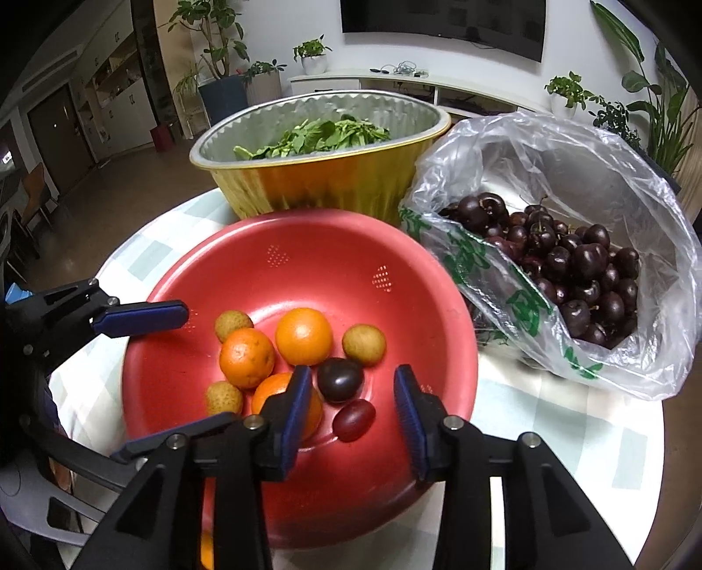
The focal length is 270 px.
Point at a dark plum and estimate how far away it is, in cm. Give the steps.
Pixel: (340, 379)
Endpoints: (340, 358), (340, 405)
Span in the image = 405 - 358 = 47 px
Actual span ≈ 2.7 cm
Distance from the camera = focal length × actual span / span in the image = 270 × 2.7 / 47 = 15.5 cm
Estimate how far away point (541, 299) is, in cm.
11.7
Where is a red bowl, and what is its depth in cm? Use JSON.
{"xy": [421, 272], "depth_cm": 14.3}
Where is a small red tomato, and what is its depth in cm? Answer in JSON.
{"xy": [353, 420], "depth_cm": 13.8}
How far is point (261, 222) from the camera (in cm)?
17.5
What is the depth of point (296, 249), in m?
0.186
